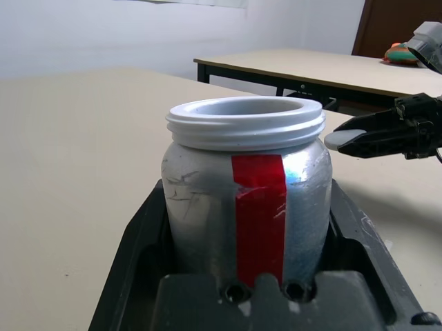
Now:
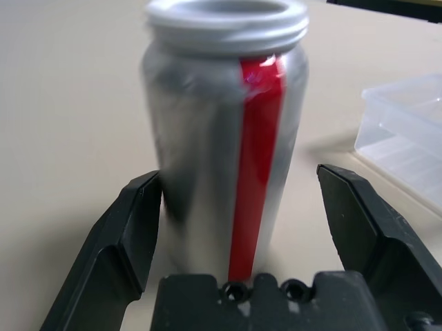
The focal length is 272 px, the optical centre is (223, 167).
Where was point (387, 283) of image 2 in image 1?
on the gripper
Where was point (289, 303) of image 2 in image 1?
on the gripper
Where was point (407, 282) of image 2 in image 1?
on the gripper
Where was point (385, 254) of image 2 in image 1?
on the gripper
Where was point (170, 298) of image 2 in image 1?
on the gripper
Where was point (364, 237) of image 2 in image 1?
on the gripper
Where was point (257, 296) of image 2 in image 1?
on the gripper
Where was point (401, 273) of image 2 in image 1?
on the gripper
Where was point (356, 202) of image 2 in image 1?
on the gripper
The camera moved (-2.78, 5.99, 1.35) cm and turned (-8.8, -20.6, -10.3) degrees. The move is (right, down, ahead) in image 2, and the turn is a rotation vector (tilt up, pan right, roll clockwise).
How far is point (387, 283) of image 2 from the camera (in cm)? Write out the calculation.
Match in image 1: it moves with the camera, so can't triangulate
Estimated depth ≈ 8.2 cm
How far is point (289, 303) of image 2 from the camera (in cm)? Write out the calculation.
Match in image 1: it moves with the camera, so can't triangulate
Estimated depth ≈ 5.9 cm
